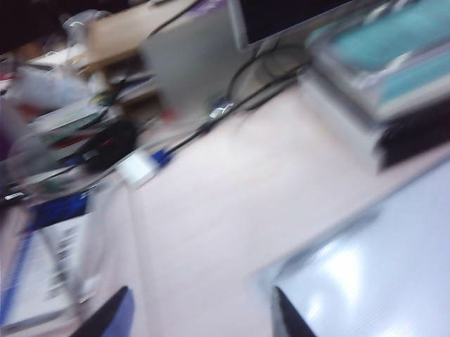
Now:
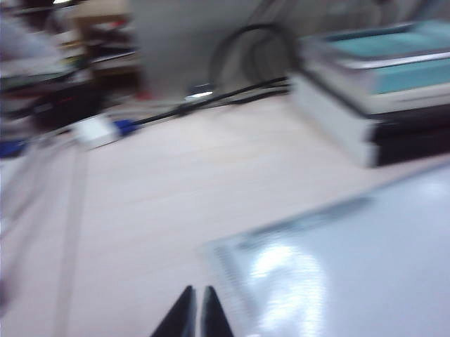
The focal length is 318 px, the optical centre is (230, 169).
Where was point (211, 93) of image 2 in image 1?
[229, 104]
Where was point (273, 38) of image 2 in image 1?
[278, 40]
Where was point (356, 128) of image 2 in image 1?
[366, 138]
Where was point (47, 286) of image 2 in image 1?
[145, 323]
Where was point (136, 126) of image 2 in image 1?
[171, 155]
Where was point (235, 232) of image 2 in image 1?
[273, 257]
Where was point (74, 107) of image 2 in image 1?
[114, 147]
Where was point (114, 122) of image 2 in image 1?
[152, 155]
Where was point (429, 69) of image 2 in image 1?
[432, 70]
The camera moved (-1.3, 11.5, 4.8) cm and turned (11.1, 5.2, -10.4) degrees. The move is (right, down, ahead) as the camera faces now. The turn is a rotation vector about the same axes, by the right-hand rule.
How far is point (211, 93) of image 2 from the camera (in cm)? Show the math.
Match in image 1: (229, 104)
Lens distortion: small
Without the rotation = (229, 104) rotated by (-11.1, -5.2, 10.4) degrees = (206, 164)
Disparity in y = 164 - 93 = 71 px
Pixels from centre = 164 - 169 = -5 px
Depth = (focal length * move down - pixels from centre * move ahead) / disparity = (318 * 11.5 - (-5) * 4.8) / 71 = (3657 - (-24)) / 71 = 3681 / 71 = 51.8 cm
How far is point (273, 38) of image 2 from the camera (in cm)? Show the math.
Match in image 1: (278, 40)
Lens distortion: small
Without the rotation = (278, 40) rotated by (-11.1, -5.2, 10.4) degrees = (263, 115)
Disparity in y = 115 - 38 = 77 px
Pixels from centre = 115 - 169 = -54 px
Depth = (focal length * move down - pixels from centre * move ahead) / disparity = (318 * 11.5 - (-54) * 4.8) / 77 = (3657 - (-259.2)) / 77 = 3916.2 / 77 = 50.9 cm
